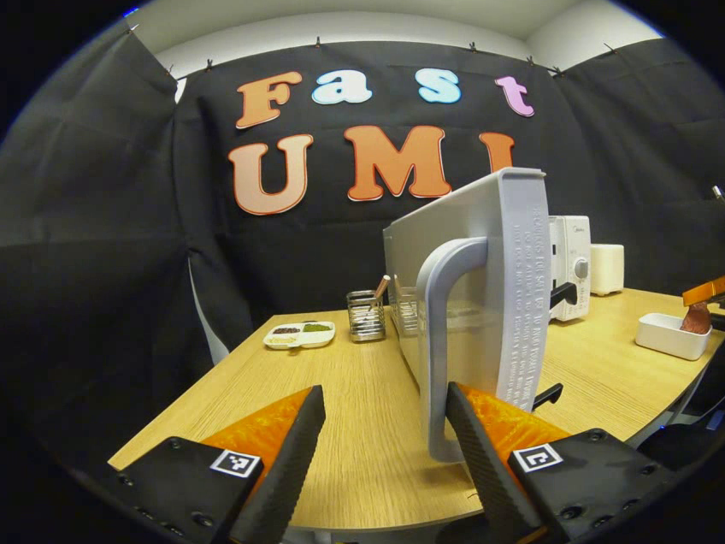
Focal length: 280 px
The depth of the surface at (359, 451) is 9 in.
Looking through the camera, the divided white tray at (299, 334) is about 23 in away.
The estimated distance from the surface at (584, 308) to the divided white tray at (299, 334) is 25 in.
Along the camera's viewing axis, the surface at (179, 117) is 31 in out.
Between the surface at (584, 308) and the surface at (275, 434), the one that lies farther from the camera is the surface at (584, 308).
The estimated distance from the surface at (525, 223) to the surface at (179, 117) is 52 in.
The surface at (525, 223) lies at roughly 4 in from the camera.
